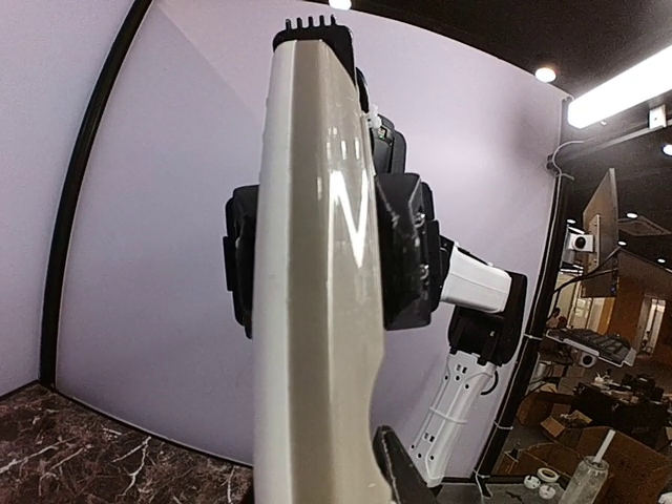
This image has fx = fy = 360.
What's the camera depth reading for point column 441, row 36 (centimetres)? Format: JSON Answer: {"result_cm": 64.5}
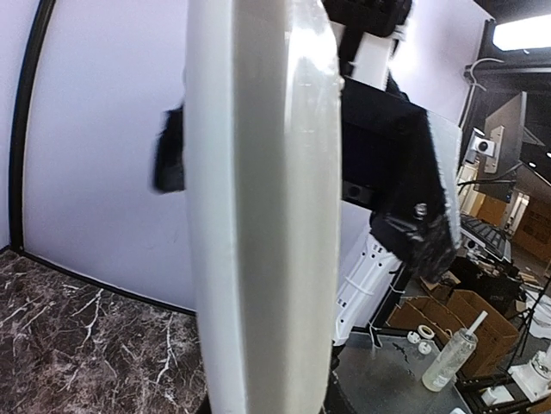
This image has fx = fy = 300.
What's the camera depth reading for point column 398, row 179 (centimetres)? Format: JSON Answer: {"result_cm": 12.9}
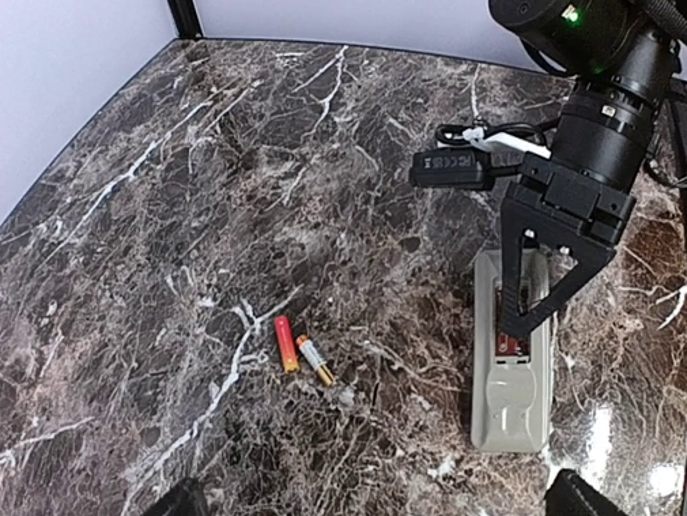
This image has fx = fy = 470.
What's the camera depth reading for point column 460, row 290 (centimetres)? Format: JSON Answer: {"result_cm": 34.0}
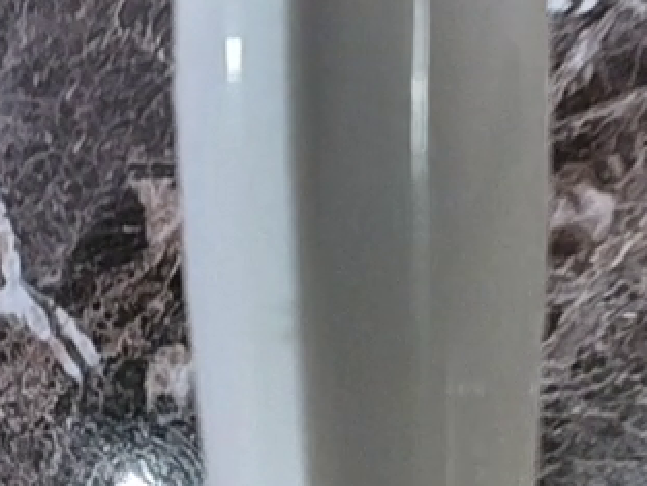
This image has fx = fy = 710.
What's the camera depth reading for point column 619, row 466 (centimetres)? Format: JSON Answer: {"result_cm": 13.0}
